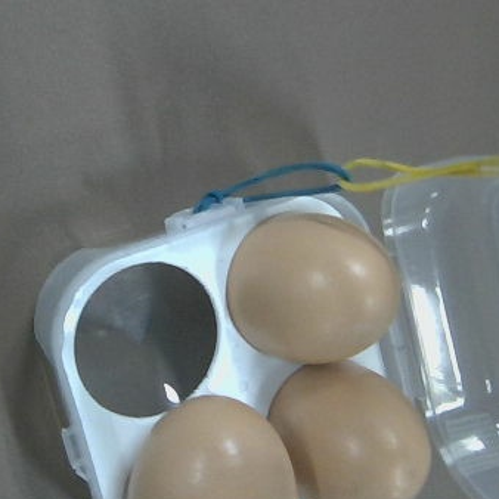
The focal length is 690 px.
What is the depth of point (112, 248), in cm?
21.0
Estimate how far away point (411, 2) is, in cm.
26.0
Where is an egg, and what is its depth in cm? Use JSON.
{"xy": [213, 489], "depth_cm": 16.0}
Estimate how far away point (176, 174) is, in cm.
22.1
